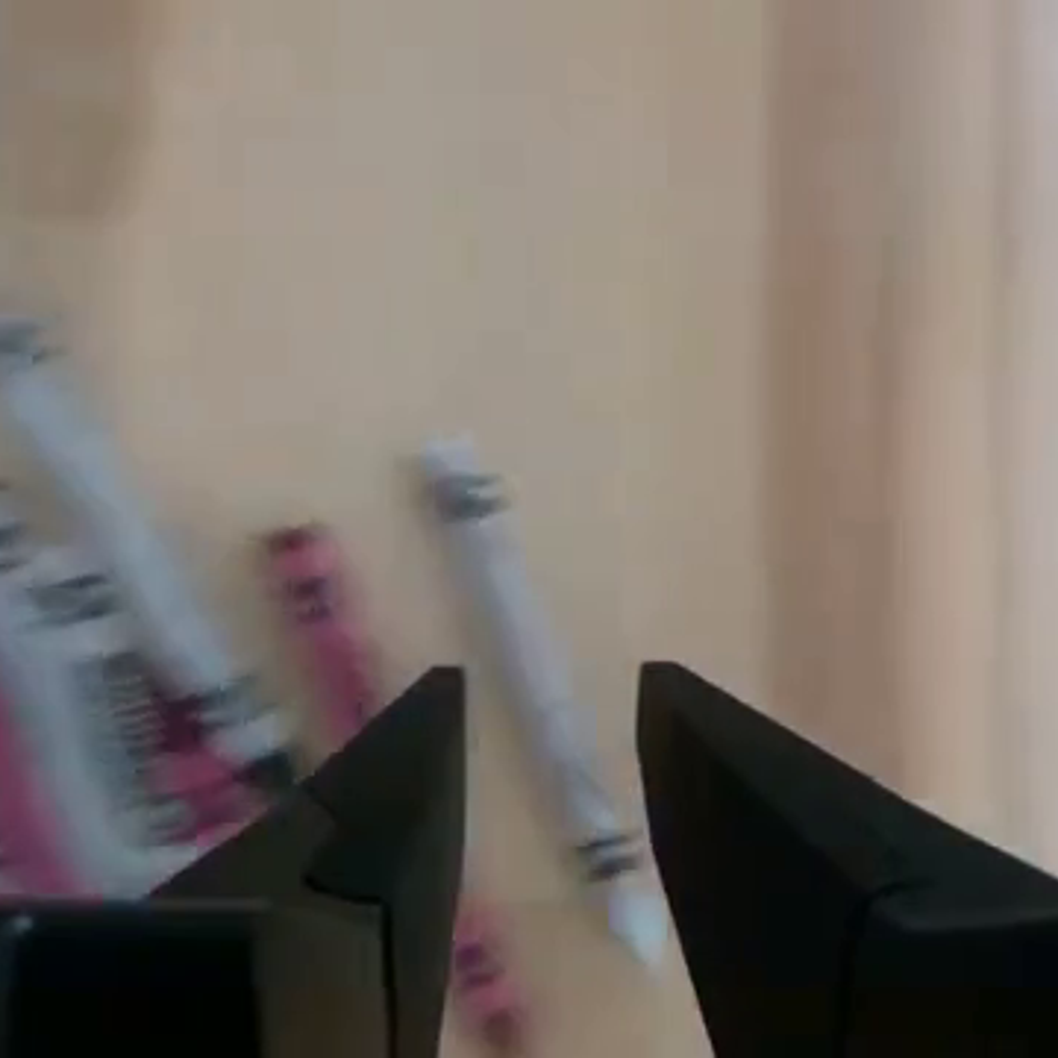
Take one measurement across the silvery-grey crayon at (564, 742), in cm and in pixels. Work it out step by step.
Real size ≈ 9.2 cm
Edge pixels: (445, 442), (651, 962)
Size in pixels = √((651 − 445)² + (962 − 442)²) = 559 px
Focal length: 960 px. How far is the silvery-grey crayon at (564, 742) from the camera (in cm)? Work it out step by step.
Depth = focal length × real size ÷ size in pixels = 960 × 9.2 ÷ 559 = 15.8 cm
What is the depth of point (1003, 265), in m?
0.181
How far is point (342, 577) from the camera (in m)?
0.150
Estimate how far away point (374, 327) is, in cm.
15.5
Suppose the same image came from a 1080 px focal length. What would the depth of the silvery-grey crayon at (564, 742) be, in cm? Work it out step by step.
Depth = focal length × real size ÷ size in pixels = 1080 × 9.2 ÷ 559 = 17.8 cm
